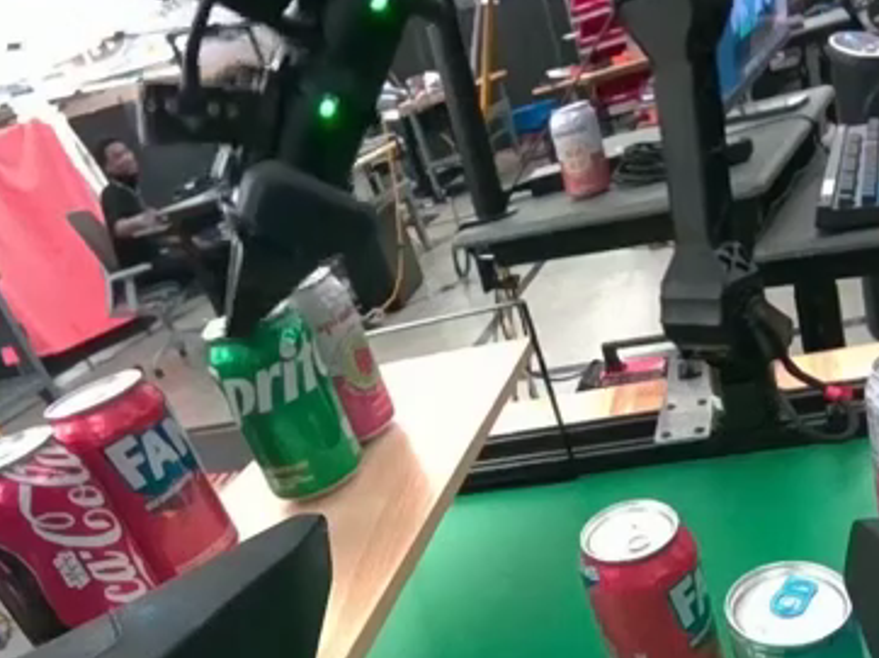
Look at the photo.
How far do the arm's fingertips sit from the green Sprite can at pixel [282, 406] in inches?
15.8 inches
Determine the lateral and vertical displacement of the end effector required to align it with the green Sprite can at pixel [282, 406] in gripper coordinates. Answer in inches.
left by 6.1 inches; down by 4.1 inches
